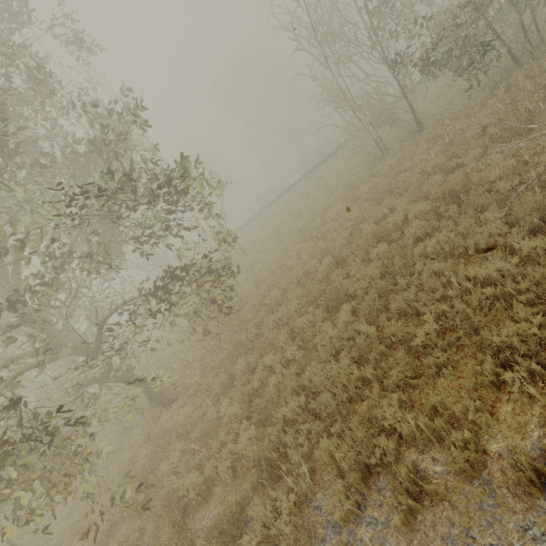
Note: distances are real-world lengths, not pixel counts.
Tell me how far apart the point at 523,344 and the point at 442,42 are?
437 inches

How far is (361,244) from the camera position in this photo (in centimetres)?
893

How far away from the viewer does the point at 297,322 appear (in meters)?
8.07

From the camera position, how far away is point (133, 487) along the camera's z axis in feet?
25.2

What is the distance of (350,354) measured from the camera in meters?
6.41

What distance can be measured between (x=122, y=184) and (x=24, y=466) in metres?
4.78

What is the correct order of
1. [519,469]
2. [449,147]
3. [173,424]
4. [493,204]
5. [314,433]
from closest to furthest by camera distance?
1. [519,469]
2. [314,433]
3. [493,204]
4. [173,424]
5. [449,147]

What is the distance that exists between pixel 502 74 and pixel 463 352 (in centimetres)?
1319

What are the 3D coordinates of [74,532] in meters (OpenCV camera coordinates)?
(-5.26, 6.88, 8.01)

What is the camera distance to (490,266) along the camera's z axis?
16.2ft

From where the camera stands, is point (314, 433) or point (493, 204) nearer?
point (314, 433)

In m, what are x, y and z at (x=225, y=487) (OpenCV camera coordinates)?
(-0.96, 4.36, 6.14)

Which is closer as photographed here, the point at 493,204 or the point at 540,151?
the point at 493,204

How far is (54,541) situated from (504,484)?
37.3ft

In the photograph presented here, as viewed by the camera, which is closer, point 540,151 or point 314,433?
point 314,433

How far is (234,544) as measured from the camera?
4851mm

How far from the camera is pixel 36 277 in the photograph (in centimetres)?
623

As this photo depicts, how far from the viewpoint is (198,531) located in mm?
5590

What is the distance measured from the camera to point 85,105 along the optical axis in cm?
595

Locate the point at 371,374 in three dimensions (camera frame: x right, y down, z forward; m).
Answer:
(1.78, 1.82, 5.39)

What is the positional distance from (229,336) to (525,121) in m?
11.2

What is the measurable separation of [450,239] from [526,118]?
14.7ft

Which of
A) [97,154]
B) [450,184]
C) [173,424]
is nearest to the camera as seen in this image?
[97,154]
